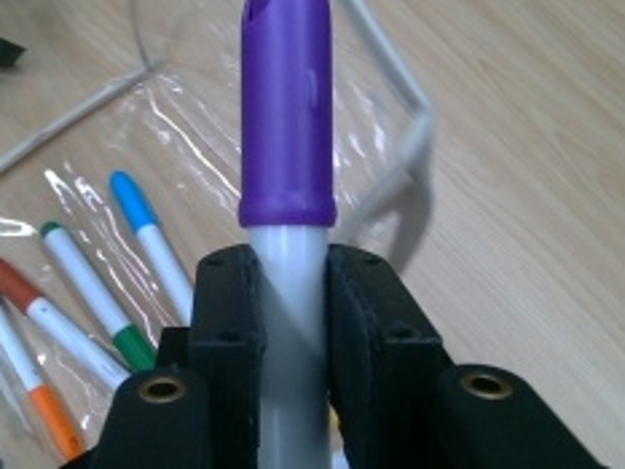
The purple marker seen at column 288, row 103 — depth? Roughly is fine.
116mm

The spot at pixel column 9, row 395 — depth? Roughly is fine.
321mm

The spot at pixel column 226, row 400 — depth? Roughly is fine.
77mm

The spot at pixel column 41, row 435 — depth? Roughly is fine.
315mm

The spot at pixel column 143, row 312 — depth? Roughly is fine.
348mm

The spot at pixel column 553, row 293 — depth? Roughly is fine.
383mm

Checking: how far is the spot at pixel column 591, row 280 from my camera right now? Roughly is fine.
389mm

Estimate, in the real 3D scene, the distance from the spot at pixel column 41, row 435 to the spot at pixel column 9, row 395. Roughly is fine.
31mm

